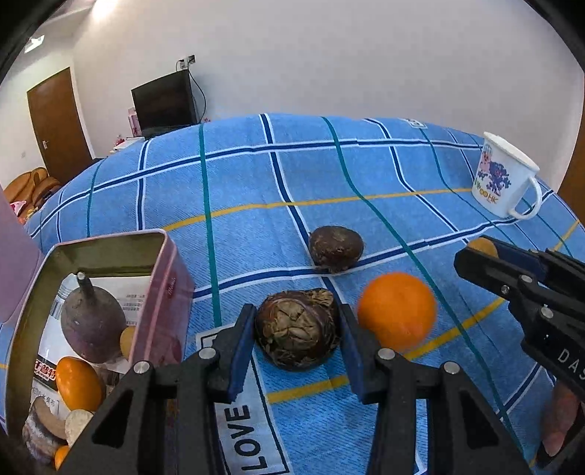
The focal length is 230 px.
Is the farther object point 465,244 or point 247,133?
point 247,133

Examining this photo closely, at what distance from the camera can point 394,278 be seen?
0.11m

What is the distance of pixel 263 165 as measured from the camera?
0.24 m

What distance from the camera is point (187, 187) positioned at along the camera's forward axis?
21.7 cm

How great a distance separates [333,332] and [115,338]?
0.416 ft

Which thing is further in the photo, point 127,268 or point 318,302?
point 127,268

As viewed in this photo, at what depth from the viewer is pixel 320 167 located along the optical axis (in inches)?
9.66

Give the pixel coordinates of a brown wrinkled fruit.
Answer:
(296, 341)

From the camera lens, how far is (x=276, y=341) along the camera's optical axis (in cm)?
9.2

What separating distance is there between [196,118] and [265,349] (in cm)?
179.3

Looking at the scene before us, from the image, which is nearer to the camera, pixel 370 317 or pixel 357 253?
pixel 370 317

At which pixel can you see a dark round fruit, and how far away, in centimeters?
[336,248], 15.0 centimeters

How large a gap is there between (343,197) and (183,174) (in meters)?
0.17

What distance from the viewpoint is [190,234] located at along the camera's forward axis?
0.614 ft

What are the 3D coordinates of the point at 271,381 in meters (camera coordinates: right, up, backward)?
(-0.012, -0.077, -0.104)

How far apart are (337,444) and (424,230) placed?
0.625 ft

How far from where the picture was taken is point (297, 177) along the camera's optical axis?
0.24 metres

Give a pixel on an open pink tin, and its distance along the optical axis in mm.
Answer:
(170, 278), 117 mm

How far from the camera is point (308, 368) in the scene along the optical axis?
94 mm

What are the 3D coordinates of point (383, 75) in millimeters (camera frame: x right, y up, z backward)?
(443, 814, -856)
